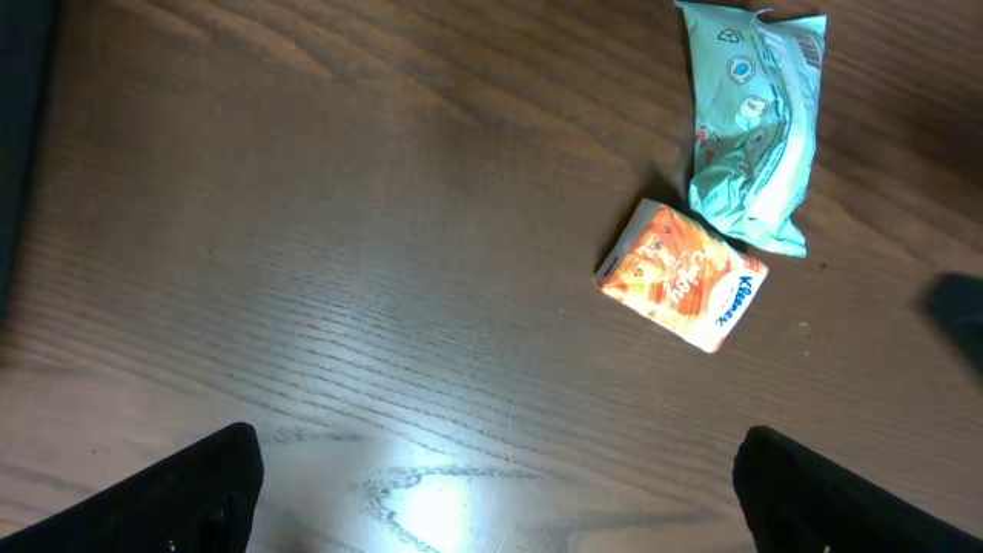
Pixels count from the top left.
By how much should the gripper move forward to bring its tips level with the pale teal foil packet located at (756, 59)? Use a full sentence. The forward distance from the fingertips along the gripper's axis to the pale teal foil packet located at (756, 59) is 0.179m.
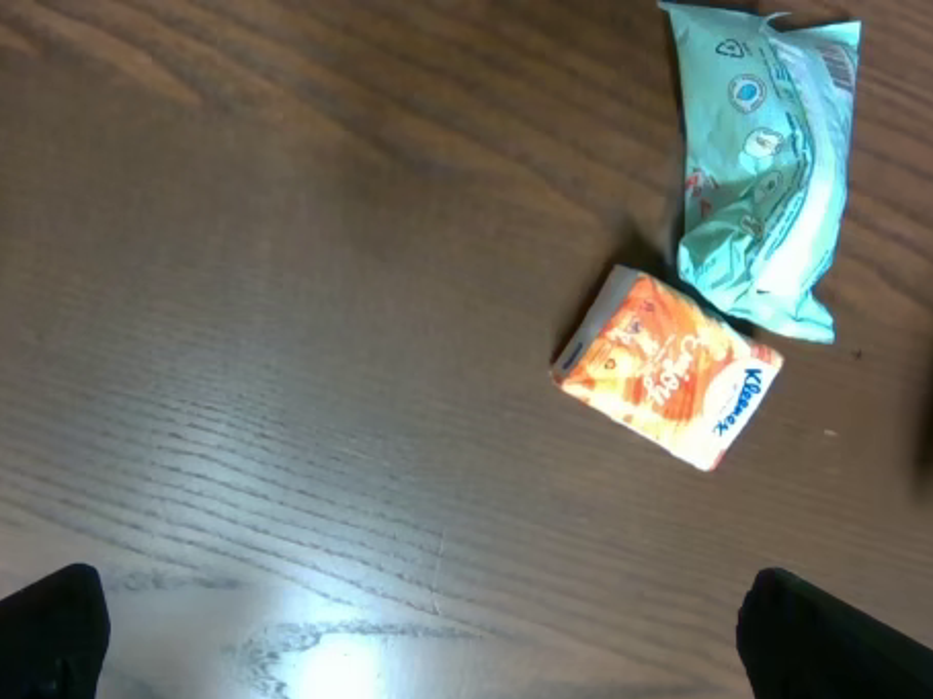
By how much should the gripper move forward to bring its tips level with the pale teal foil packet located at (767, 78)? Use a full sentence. The forward distance from the fingertips along the gripper's axis to the pale teal foil packet located at (767, 78) is 0.179m.
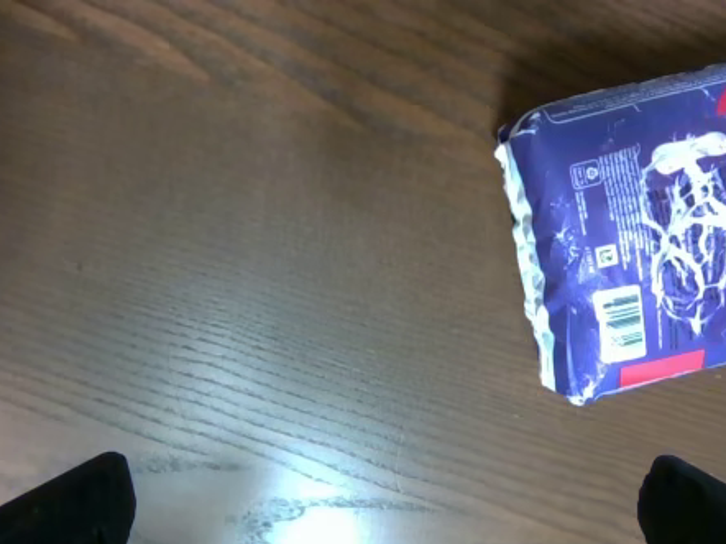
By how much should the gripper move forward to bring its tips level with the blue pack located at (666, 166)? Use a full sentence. The forward distance from the fingertips along the gripper's axis to the blue pack located at (666, 166) is 0.141m.
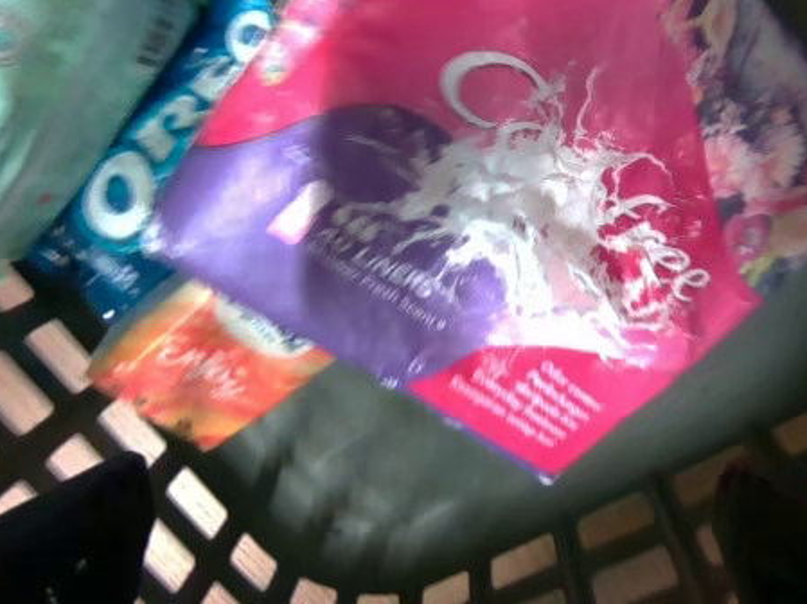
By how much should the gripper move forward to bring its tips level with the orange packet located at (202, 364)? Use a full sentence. The forward distance from the fingertips along the gripper's axis to the orange packet located at (202, 364) is 0.083m.
